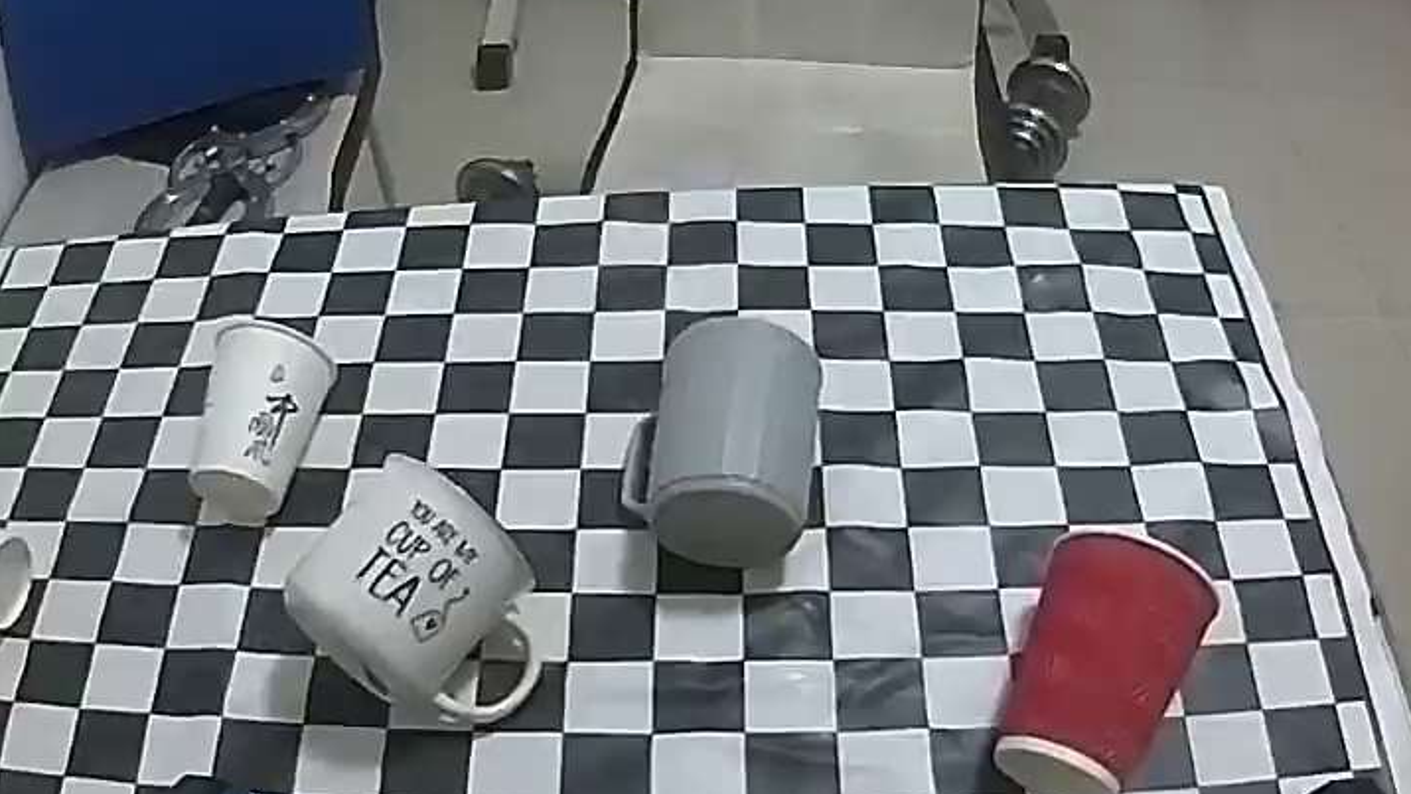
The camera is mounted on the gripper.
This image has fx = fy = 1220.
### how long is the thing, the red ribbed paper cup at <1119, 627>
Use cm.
Best guess, 13.0 centimeters.

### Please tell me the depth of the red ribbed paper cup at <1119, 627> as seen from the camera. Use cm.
Somewhere near 53.7 centimeters.

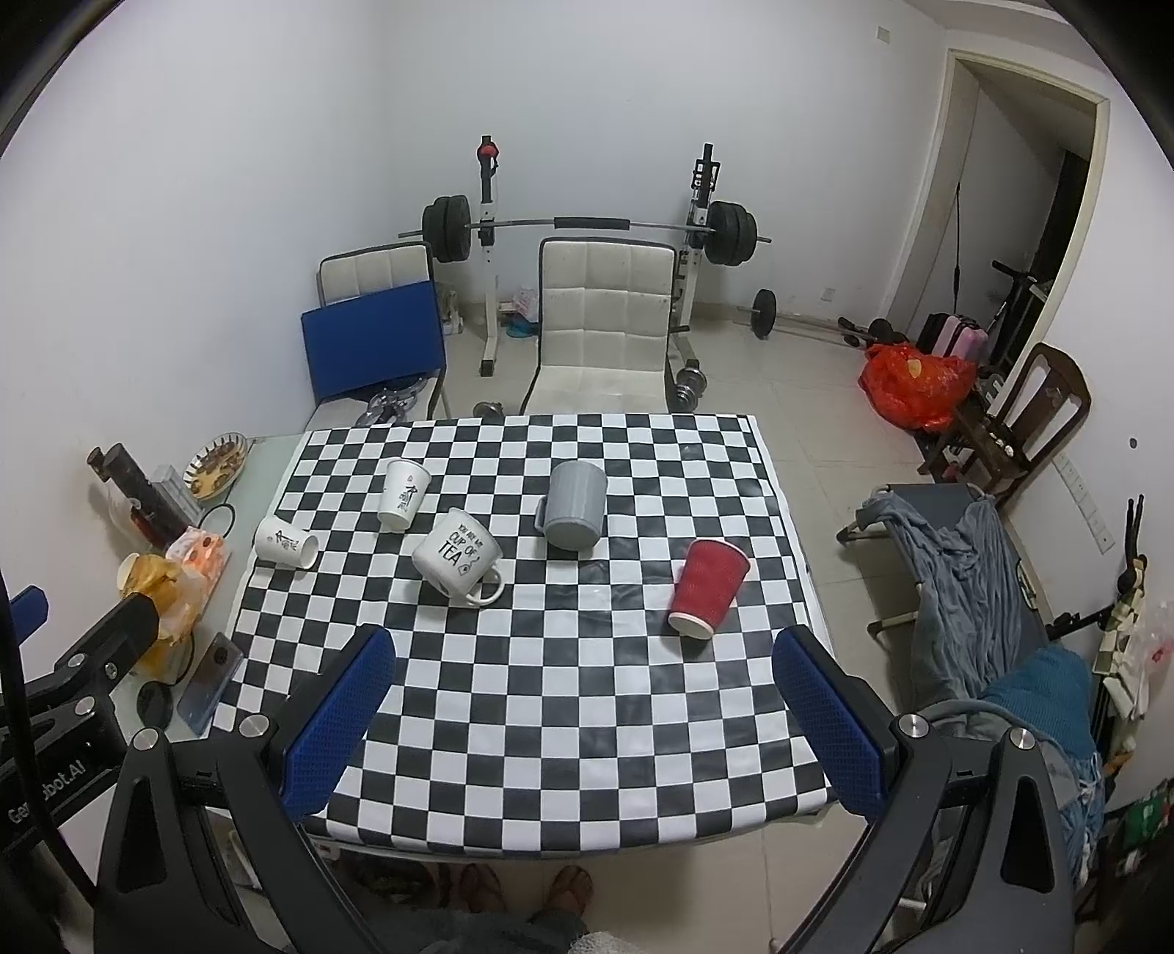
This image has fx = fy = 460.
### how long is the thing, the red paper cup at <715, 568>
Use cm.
Best guess, 12.9 centimeters.

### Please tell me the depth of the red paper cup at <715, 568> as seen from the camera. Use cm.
Somewhere near 55.4 centimeters.

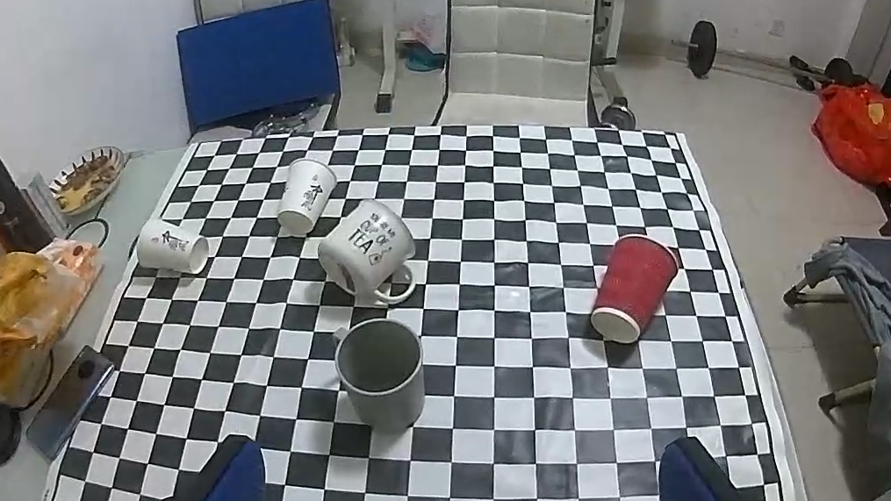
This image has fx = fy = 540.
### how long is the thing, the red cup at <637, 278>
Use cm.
Best guess, 13.2 centimeters.

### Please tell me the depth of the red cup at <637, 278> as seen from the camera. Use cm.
Somewhere near 61.7 centimeters.

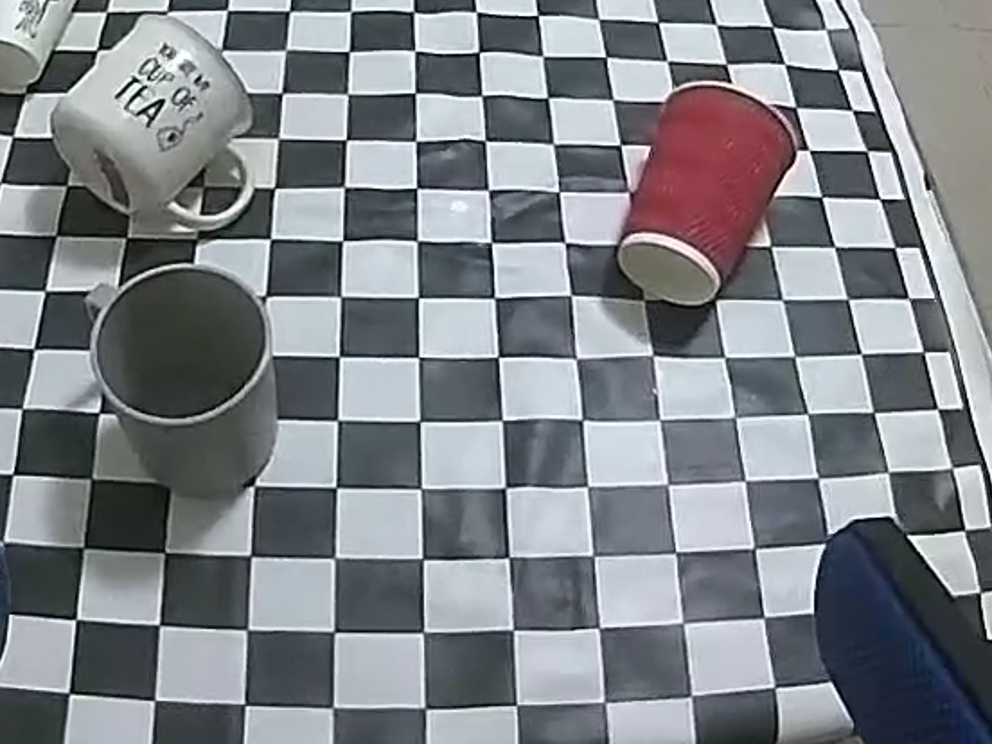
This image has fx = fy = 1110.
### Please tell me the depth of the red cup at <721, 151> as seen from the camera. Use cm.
Somewhere near 62.5 centimeters.

